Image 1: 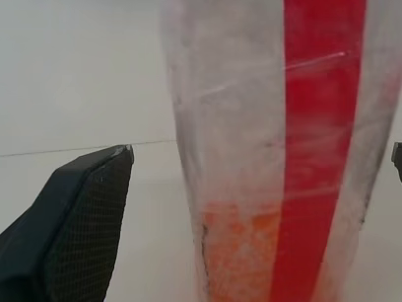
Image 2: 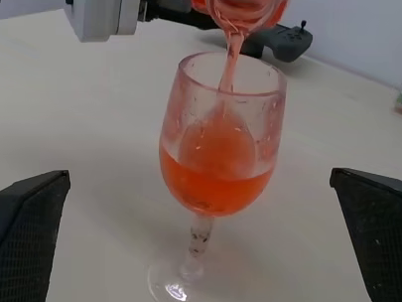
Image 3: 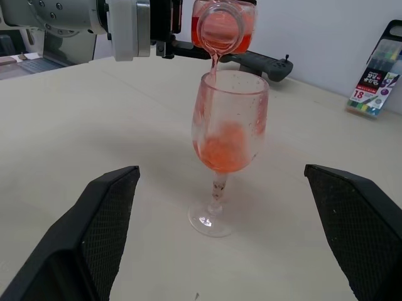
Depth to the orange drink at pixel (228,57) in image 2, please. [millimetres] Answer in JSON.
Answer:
{"value_mm": 224}
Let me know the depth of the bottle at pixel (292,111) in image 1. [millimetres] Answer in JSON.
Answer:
{"value_mm": 73}
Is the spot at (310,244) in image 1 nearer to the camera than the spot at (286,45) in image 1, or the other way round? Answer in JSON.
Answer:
{"value": "spot at (286,45) in image 1"}
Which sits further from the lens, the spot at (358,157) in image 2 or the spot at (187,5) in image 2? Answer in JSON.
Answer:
{"value": "spot at (358,157) in image 2"}
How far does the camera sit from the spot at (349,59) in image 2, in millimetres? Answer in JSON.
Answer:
{"value_mm": 704}
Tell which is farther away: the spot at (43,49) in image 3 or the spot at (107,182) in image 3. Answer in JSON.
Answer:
{"value": "spot at (43,49) in image 3"}
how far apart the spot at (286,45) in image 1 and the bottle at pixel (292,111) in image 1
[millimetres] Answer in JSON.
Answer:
{"value_mm": 13}
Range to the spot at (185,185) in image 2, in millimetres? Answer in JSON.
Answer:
{"value_mm": 223}
